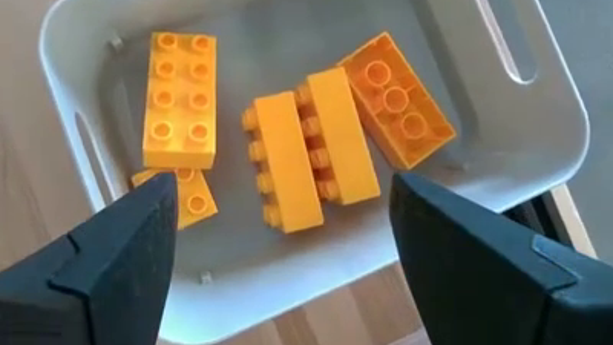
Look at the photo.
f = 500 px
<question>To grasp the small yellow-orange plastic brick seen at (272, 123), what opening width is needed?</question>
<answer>about 2.5 centimeters</answer>
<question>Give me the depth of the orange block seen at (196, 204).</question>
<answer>about 23.6 centimeters</answer>
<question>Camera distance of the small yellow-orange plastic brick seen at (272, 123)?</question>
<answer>about 23.4 centimeters</answer>
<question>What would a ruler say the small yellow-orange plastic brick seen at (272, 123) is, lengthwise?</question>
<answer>about 6.3 centimeters</answer>
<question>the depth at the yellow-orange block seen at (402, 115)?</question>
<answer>about 25.6 centimeters</answer>
